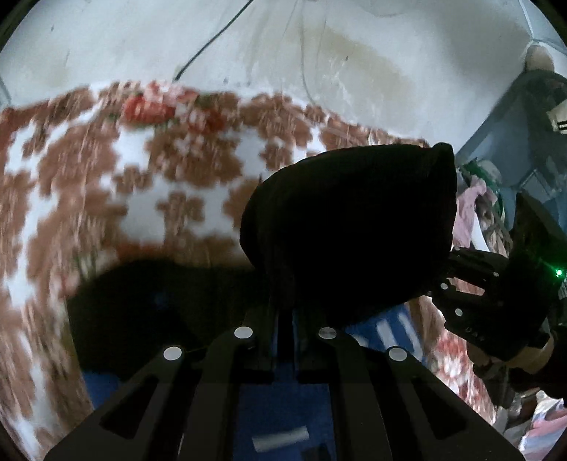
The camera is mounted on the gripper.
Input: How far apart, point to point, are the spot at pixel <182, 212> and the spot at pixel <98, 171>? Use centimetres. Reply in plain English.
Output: It comes to 19.7 cm.
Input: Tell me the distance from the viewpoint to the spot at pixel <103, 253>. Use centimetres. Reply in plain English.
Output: Around 24.7 cm.
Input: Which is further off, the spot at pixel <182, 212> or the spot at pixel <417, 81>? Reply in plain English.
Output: That's the spot at pixel <417, 81>.
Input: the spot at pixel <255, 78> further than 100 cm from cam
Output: no
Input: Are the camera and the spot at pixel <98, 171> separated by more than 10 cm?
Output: yes
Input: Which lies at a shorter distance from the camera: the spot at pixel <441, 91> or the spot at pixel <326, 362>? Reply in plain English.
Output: Looks like the spot at pixel <326, 362>.
